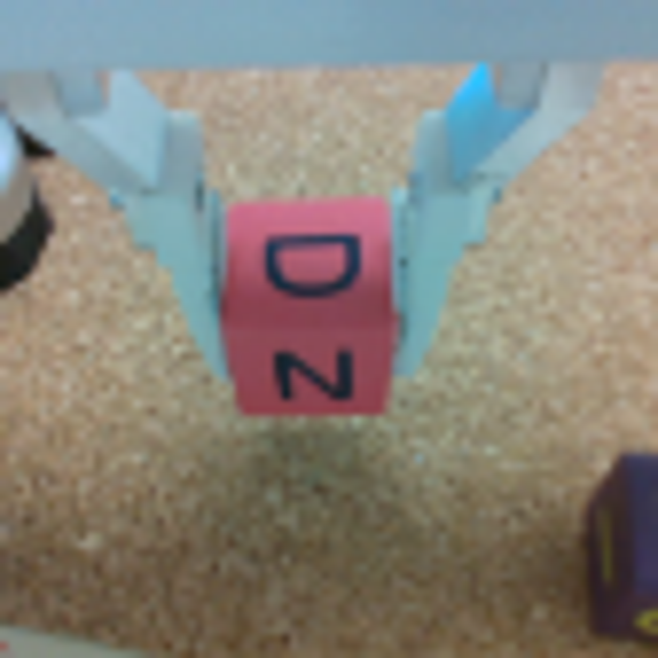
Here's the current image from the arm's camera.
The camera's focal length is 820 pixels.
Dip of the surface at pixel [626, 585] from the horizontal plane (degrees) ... 90
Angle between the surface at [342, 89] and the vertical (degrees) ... 90
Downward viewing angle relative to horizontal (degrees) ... 54
